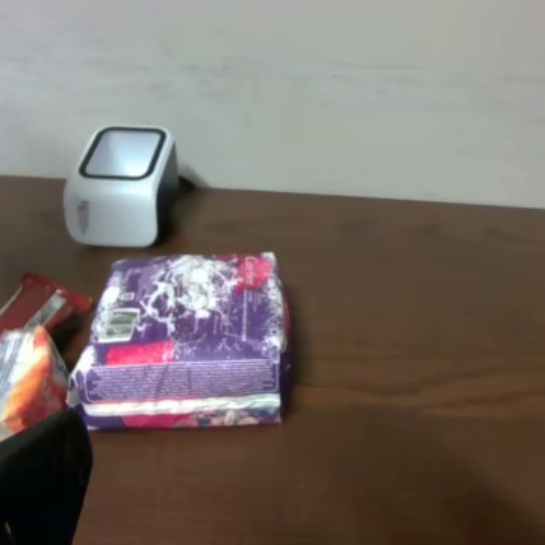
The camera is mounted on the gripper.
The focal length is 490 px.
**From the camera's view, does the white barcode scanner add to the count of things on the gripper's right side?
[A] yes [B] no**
[B]

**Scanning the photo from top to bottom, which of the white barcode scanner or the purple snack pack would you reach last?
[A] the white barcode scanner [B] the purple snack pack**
[B]

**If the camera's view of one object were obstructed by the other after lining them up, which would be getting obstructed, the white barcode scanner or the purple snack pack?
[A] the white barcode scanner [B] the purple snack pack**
[A]

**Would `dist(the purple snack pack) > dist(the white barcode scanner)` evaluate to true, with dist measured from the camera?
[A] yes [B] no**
[B]

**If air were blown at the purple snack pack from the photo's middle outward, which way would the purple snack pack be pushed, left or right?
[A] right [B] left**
[B]

